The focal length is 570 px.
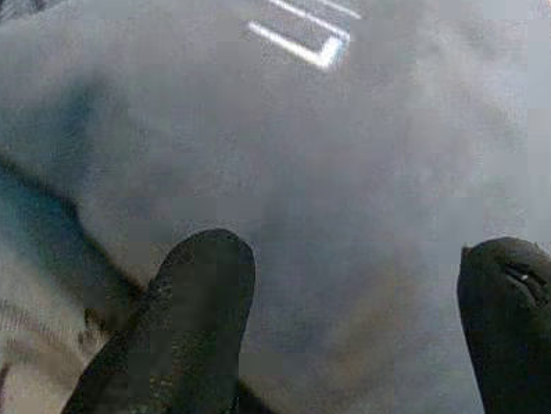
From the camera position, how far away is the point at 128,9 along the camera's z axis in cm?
13.1

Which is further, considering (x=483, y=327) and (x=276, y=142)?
(x=276, y=142)

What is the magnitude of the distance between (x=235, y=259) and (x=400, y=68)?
74 millimetres

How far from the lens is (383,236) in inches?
5.17

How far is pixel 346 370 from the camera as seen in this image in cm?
14.2

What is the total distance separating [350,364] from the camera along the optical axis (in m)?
0.141

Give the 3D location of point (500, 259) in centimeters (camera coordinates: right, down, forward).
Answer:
(3.6, 0.8, 8.7)

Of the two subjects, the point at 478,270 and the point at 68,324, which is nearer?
the point at 478,270

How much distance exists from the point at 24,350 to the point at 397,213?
0.276ft

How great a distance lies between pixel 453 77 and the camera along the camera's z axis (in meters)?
0.155

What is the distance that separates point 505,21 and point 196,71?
0.124 m

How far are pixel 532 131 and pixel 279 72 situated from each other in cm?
8.9

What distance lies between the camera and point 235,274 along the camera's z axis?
0.096 metres

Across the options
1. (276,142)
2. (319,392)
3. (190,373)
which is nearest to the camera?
(190,373)

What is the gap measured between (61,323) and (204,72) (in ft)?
0.205

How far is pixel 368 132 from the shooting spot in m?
0.131

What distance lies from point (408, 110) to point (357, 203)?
3.0cm

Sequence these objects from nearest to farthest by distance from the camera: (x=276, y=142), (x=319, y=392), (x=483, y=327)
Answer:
(x=483, y=327)
(x=276, y=142)
(x=319, y=392)

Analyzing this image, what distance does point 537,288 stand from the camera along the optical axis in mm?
76

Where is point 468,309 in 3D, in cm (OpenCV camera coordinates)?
(3.4, 1.8, 9.7)

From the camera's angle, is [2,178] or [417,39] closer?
[2,178]

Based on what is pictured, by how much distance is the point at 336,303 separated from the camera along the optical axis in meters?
0.132

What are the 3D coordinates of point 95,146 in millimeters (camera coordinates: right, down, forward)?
(-37, -12, 118)
